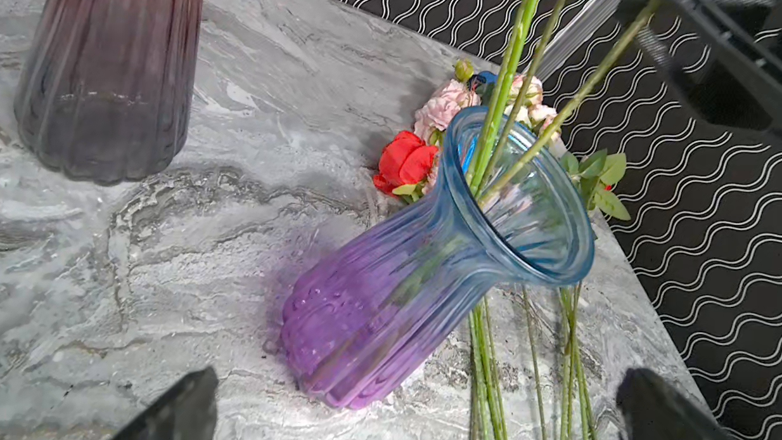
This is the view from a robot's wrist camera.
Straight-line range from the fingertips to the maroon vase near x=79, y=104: 282 mm.
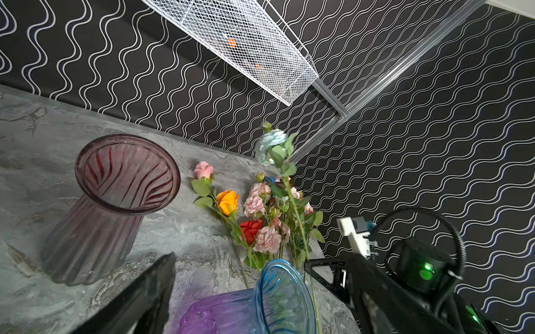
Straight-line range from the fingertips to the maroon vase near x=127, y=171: 218 mm.
